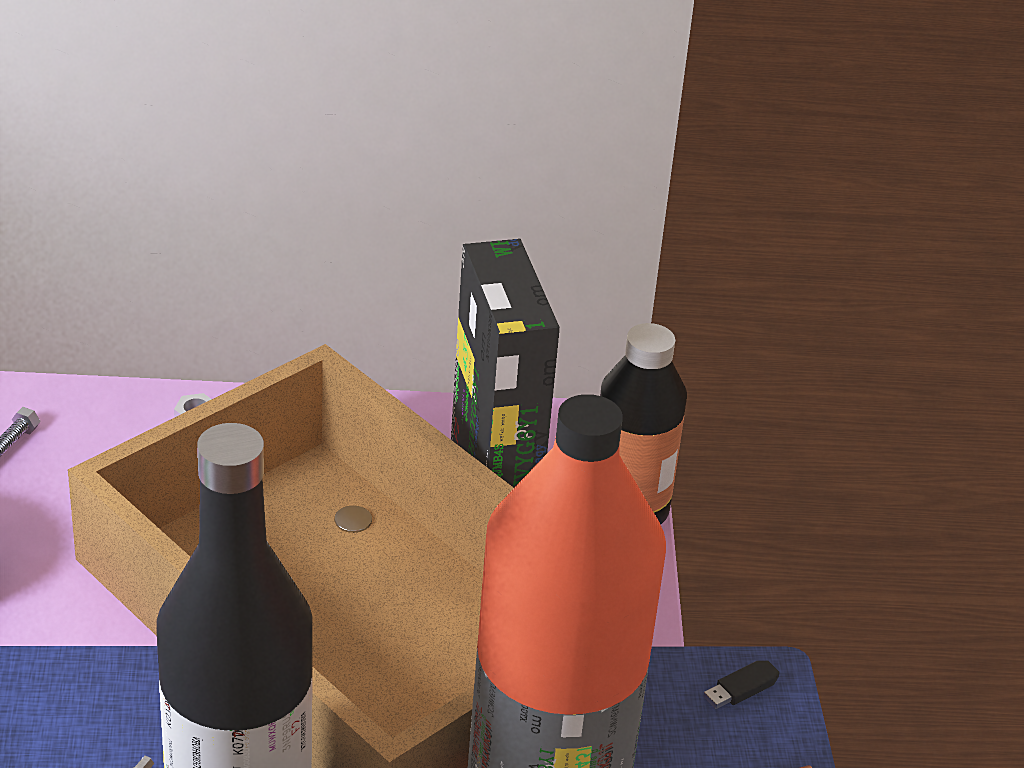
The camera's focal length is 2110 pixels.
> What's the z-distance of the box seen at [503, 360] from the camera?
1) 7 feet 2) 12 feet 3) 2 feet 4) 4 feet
4) 4 feet
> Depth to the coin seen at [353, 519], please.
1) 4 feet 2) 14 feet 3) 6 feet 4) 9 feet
1) 4 feet
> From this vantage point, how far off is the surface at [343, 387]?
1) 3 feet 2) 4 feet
2) 4 feet
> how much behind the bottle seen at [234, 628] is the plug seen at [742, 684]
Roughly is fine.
1 foot
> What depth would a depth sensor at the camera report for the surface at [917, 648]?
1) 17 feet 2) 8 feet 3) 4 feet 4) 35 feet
2) 8 feet
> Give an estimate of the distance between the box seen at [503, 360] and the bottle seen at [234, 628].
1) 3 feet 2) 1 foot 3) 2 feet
2) 1 foot
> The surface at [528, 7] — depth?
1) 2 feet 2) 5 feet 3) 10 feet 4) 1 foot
2) 5 feet
